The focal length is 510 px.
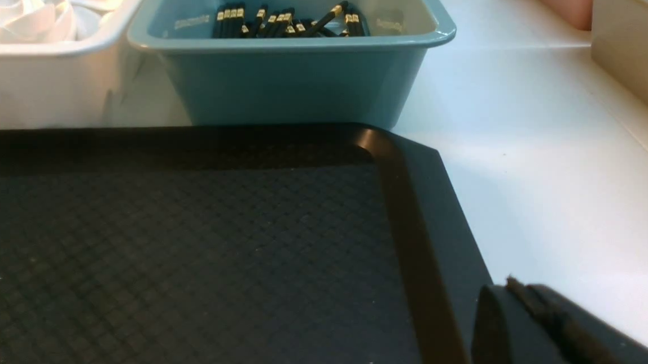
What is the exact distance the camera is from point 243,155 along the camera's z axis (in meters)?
0.387

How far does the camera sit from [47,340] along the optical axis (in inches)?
10.36

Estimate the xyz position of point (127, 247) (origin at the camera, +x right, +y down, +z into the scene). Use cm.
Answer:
(-12.0, 4.0, 31.4)

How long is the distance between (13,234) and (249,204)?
0.481ft

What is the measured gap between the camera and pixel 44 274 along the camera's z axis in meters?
0.298

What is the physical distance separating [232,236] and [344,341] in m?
0.102

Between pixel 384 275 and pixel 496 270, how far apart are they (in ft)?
0.225

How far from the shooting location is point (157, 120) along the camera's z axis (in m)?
0.426

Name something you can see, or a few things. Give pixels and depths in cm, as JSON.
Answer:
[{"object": "pink container", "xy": [560, 0], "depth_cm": 60.2}]

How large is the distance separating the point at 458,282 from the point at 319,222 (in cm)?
10.7

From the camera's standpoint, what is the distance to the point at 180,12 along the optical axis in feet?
1.542

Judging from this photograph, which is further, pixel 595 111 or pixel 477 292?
pixel 595 111

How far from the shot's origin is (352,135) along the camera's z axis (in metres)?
0.396

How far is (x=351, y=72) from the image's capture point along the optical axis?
367mm

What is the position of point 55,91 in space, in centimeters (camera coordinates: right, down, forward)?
(-19.1, -6.4, 36.9)

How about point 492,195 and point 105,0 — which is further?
point 105,0

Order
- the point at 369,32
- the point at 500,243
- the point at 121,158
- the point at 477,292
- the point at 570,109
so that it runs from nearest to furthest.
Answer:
the point at 477,292
the point at 500,243
the point at 121,158
the point at 570,109
the point at 369,32

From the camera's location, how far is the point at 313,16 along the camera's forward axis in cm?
61.2
